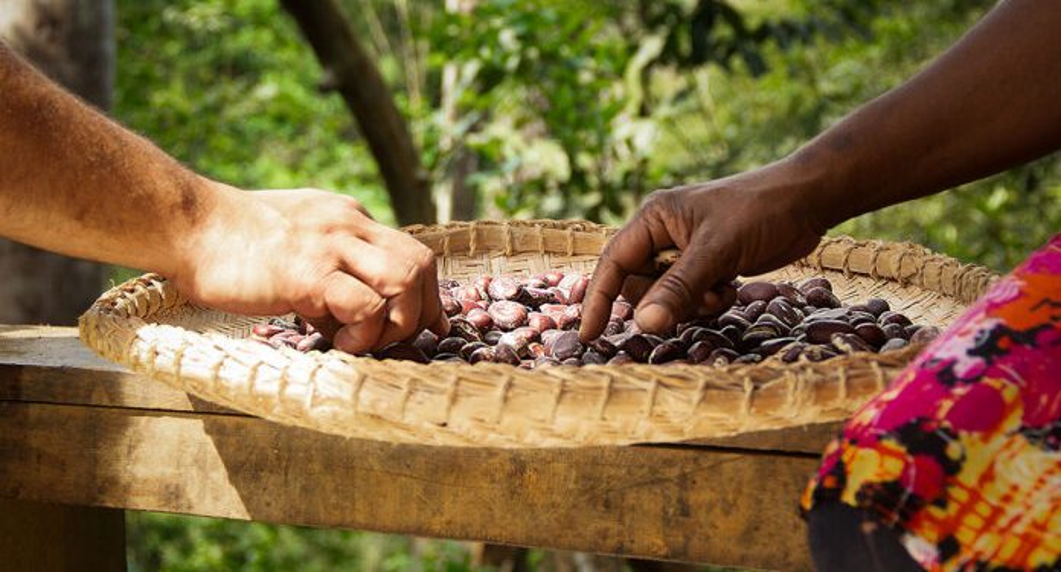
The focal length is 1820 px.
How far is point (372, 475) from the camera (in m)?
1.263
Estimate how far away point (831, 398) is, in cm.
107.9
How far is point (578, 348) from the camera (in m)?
1.316
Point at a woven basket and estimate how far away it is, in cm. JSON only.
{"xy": [506, 389], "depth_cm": 108.1}
